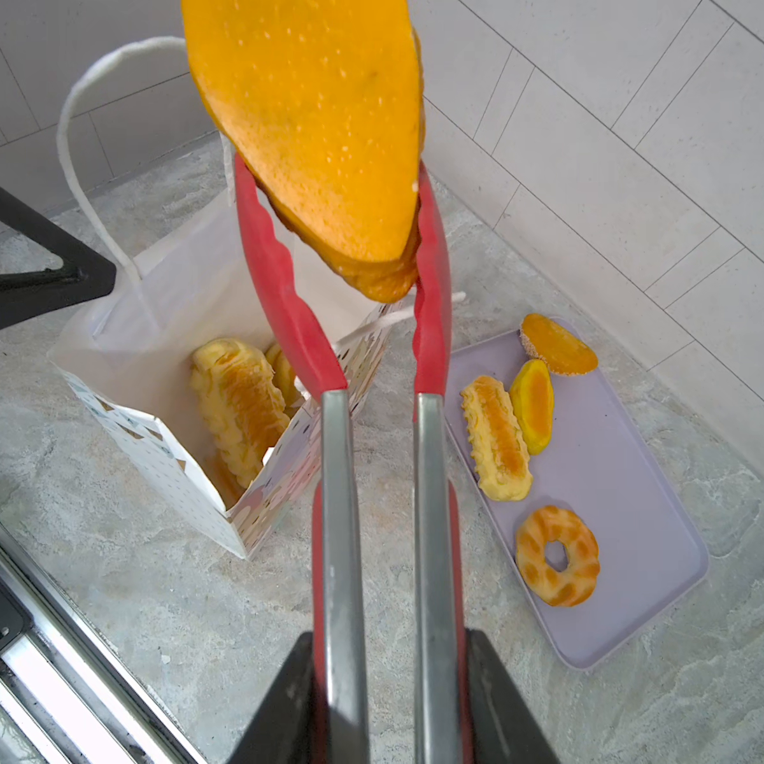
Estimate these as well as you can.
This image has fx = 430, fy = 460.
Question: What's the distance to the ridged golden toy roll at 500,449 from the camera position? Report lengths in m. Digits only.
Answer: 0.500

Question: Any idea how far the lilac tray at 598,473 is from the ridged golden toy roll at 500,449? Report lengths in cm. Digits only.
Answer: 17.1

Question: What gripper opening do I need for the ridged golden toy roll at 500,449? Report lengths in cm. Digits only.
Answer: 6.2

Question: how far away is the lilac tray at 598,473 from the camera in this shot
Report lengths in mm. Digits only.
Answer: 574

